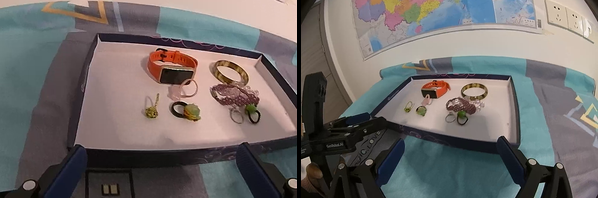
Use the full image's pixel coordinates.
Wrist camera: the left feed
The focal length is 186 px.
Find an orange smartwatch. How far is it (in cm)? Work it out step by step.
Location: (171, 67)
Edge pixels: (147, 63), (195, 72)
Span in pixels = √((195 − 147)² + (72 − 63)²) = 49 px
True span ≈ 6.3 cm
Distance from the camera = focal length × true span / span in pixels = 186 × 6.3 / 49 = 23.9 cm
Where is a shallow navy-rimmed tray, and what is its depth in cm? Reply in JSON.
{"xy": [86, 67], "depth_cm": 19.8}
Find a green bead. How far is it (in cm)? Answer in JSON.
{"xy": [252, 109], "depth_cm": 21.7}
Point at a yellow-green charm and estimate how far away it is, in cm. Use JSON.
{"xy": [152, 109], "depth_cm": 19.4}
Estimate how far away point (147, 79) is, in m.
0.238
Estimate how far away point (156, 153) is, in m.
0.133
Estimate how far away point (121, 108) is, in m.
0.194
